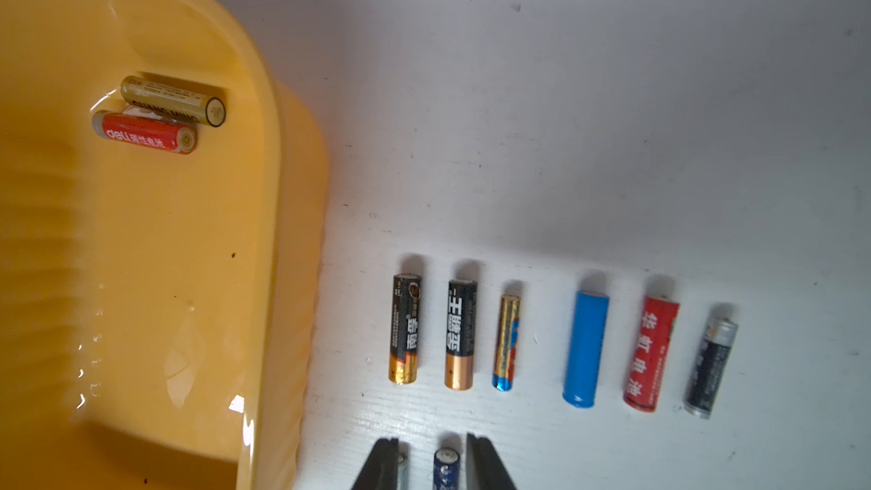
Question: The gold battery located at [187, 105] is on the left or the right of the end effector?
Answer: left

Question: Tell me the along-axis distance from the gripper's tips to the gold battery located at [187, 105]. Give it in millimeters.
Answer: 113mm

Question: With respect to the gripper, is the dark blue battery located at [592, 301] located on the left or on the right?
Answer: right

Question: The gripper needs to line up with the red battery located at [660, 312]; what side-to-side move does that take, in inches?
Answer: right by 3.9in

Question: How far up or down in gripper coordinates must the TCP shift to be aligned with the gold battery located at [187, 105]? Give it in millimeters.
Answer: up by 77mm

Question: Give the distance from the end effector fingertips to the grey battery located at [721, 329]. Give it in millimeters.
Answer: 140mm

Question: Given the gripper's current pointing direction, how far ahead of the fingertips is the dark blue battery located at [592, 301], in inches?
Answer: 2.6in

